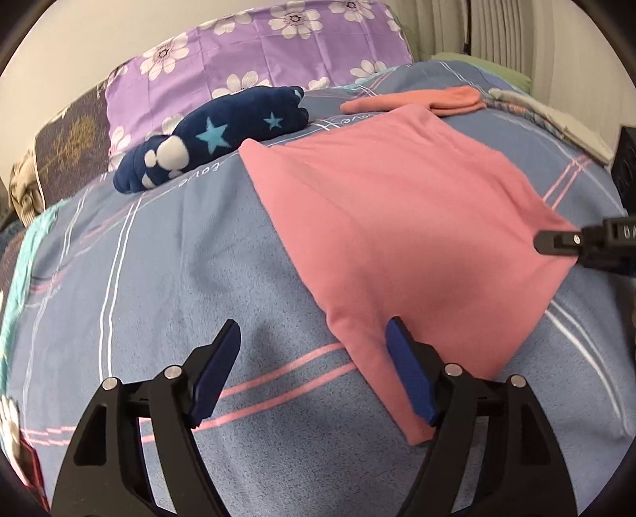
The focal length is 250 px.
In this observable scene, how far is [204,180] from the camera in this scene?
10.60 inches

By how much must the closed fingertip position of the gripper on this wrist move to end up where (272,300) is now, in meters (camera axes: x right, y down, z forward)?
(-0.025, -0.010, 0.010)

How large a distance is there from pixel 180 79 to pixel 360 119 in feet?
2.85

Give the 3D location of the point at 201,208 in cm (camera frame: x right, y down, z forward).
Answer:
(-11.5, -5.1, 22.6)

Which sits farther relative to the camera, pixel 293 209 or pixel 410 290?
pixel 293 209

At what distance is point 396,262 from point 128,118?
3.714 feet

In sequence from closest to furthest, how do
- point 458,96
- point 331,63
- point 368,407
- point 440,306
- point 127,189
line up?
point 368,407
point 440,306
point 458,96
point 127,189
point 331,63

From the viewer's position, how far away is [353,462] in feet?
0.26

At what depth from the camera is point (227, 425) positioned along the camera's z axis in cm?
9.7

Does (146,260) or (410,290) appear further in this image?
(146,260)

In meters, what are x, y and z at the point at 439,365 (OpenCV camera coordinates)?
(0.045, 0.039, 0.075)

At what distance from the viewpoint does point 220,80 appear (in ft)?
2.38

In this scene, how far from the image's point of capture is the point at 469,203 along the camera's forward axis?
0.15 m

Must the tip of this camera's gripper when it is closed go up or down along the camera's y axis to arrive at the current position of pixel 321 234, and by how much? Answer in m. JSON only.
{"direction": "up", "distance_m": 0.049}

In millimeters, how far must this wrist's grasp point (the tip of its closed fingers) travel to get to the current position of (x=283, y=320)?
17

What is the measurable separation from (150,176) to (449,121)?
0.50 meters

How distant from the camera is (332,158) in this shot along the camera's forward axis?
21.9 centimetres

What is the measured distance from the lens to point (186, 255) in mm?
181

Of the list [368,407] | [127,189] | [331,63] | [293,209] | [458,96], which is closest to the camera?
[368,407]

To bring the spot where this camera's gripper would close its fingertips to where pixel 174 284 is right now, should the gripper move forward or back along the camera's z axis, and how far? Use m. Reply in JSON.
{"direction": "forward", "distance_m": 0.031}

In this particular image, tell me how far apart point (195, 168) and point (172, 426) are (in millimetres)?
389

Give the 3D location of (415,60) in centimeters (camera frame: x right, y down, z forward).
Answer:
(52.5, -103.6, 88.0)

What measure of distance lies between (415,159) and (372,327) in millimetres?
161

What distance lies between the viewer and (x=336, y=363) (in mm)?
112

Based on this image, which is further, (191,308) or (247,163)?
(247,163)

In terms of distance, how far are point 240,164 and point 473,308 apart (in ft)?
0.91

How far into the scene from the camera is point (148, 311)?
14.9 centimetres
